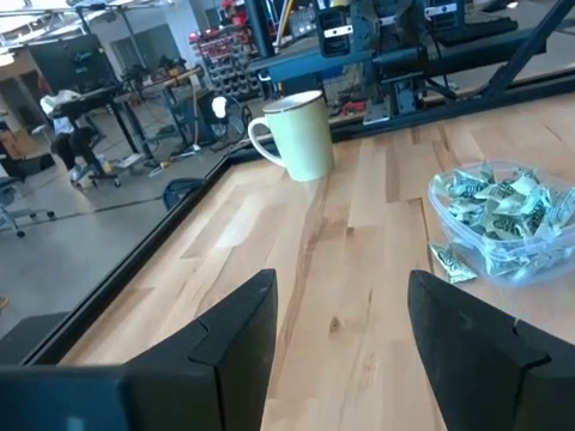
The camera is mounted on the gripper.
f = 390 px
Q: fingertips to the cream mug located at x=296, y=119 under 0.52 meters?
A: yes
